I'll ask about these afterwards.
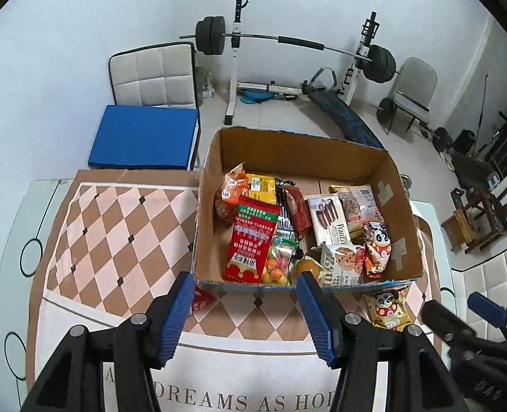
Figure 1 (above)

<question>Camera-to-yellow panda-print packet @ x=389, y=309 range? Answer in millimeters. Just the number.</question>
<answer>298</answer>
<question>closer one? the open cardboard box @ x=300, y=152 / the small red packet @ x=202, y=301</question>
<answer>small red packet</answer>
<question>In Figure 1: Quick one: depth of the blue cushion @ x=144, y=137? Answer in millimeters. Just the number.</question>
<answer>733</answer>
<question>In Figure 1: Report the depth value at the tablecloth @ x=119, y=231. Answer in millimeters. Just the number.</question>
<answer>361</answer>
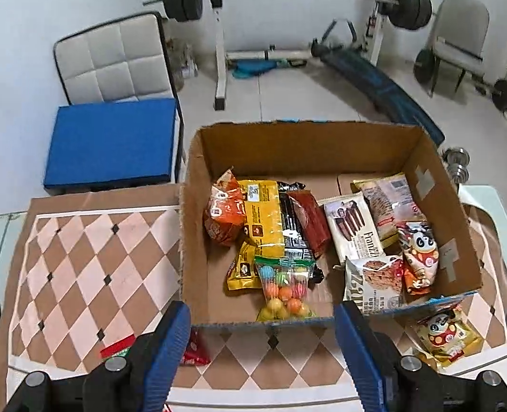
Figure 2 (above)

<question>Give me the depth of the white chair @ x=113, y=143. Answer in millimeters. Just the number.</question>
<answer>772</answer>
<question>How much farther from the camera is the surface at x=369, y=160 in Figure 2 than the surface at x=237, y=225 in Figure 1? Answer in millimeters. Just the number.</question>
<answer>139</answer>
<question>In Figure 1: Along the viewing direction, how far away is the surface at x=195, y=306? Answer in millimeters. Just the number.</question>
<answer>308</answer>
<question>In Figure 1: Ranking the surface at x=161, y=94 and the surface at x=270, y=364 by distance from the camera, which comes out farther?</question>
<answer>surface at x=161, y=94</answer>
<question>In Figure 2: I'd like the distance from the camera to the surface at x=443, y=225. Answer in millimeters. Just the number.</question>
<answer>341</answer>
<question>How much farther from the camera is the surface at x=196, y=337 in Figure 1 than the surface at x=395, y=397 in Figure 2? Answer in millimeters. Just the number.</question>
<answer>223</answer>
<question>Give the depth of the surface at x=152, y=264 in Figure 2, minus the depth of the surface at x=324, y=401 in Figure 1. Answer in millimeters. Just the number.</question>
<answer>156</answer>
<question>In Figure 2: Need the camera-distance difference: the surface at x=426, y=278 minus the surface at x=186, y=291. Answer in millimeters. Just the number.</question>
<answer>50</answer>
